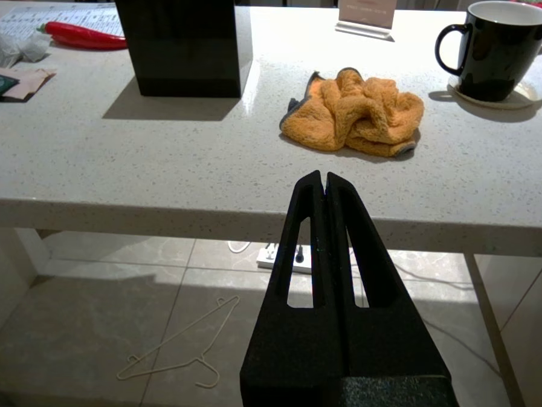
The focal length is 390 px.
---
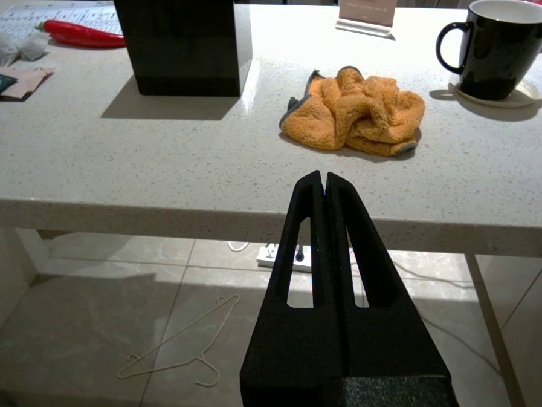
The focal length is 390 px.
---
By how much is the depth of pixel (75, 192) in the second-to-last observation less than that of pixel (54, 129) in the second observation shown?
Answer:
8.3 cm
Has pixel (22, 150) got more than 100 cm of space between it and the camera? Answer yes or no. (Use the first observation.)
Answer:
no
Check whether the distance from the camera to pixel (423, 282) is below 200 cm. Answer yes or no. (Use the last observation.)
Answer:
yes
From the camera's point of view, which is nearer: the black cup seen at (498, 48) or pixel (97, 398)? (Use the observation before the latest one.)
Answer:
the black cup seen at (498, 48)
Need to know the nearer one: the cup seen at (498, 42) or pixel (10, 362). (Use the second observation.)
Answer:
the cup seen at (498, 42)
